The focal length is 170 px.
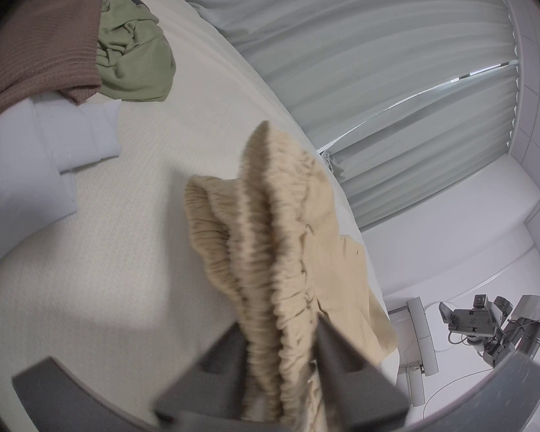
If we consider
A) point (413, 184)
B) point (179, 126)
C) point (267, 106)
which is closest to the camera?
point (179, 126)

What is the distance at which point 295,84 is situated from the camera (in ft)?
2.85

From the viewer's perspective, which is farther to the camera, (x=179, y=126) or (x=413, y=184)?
(x=413, y=184)

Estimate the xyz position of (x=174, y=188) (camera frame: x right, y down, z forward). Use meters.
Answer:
(-0.060, -0.018, 0.098)

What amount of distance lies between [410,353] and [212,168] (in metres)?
2.88

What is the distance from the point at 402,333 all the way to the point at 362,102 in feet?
8.64

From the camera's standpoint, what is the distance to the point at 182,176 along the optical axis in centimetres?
10.8

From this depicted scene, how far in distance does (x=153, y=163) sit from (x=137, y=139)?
21 mm

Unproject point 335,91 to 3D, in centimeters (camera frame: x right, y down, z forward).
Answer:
(40.4, -79.6, 88.1)

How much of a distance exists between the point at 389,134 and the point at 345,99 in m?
0.46

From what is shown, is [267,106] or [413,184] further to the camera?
[413,184]

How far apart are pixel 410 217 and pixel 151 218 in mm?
2385

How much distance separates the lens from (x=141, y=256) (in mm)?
67

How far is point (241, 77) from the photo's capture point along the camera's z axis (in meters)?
0.38

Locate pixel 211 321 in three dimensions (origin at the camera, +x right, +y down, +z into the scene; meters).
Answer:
(-0.032, 0.056, 0.079)

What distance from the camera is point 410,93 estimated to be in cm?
79.6

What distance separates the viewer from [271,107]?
0.48 metres

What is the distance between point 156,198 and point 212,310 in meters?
0.07

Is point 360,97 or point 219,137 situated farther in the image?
point 360,97

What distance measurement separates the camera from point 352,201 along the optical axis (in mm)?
1647

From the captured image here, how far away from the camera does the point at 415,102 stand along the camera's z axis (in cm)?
83.1

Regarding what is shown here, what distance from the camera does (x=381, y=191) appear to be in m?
1.50

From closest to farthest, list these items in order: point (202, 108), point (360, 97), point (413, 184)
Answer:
point (202, 108) < point (360, 97) < point (413, 184)
